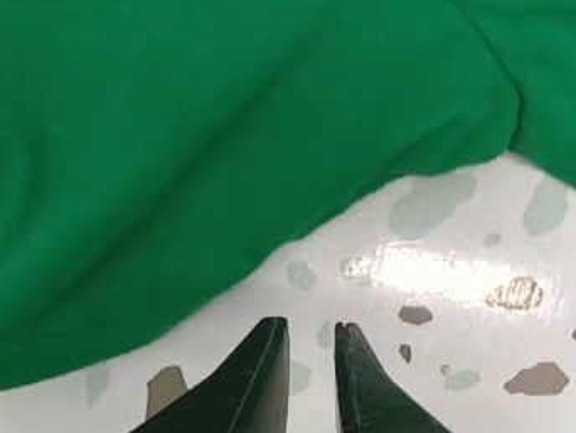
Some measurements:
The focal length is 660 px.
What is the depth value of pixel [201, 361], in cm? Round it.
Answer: 19
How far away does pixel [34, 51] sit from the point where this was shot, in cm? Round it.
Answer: 17
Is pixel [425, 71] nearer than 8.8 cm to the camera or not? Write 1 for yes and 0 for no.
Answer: 0
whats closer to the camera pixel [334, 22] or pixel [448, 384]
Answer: pixel [334, 22]
